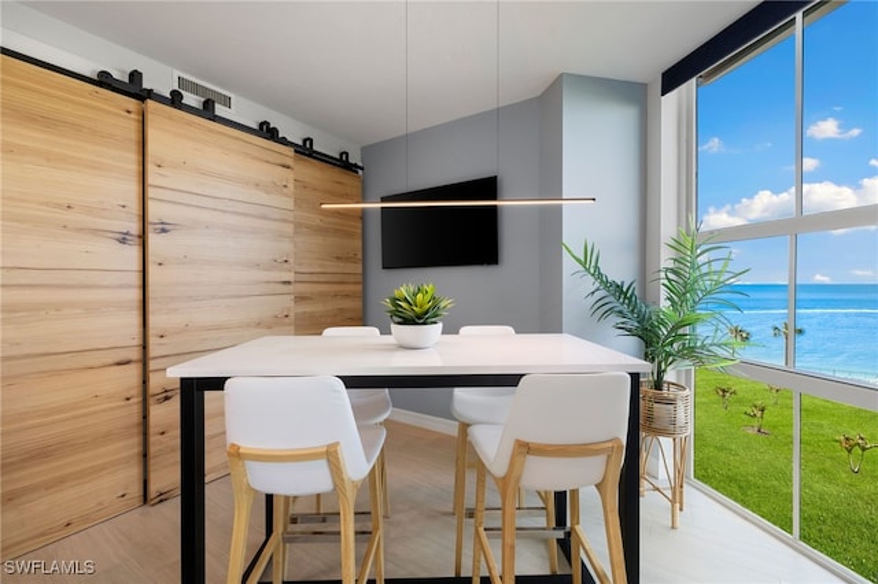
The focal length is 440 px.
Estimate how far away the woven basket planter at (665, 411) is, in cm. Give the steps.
Edge pixels: (667, 380), (666, 437)
Real size ≈ 29.8 cm
Size in the image = √((667 - 666)² + (437 - 380)²) = 57 px
Depth = focal length · real size / size in the image = 440 · 29.8 / 57 = 230.0 cm
